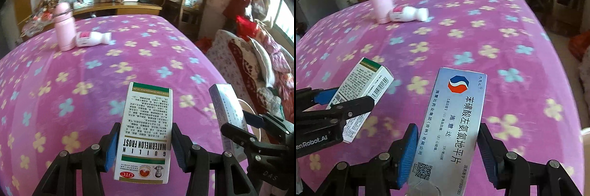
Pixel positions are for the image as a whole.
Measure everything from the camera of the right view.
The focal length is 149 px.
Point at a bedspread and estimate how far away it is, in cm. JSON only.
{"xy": [467, 44], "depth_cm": 30.8}
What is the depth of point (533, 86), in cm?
22.6
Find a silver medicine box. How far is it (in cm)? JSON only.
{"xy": [451, 136], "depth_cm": 10.6}
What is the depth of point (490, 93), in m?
0.23
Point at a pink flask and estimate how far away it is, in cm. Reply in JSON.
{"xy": [379, 0], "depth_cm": 36.2}
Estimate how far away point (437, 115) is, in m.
0.11
